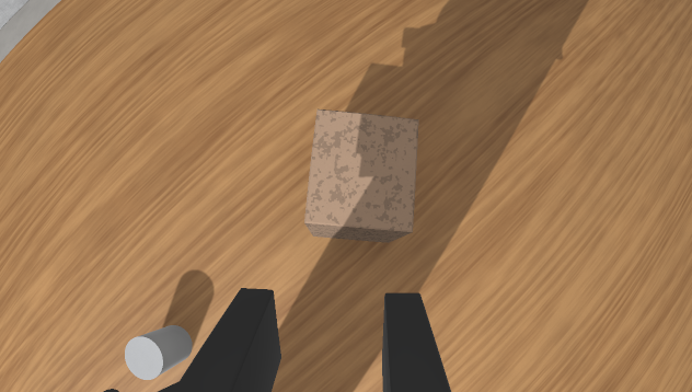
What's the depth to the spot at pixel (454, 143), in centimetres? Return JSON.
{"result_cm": 30.5}
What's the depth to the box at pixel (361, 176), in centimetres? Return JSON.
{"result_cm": 20.4}
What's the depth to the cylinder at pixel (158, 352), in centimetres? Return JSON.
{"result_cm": 21.6}
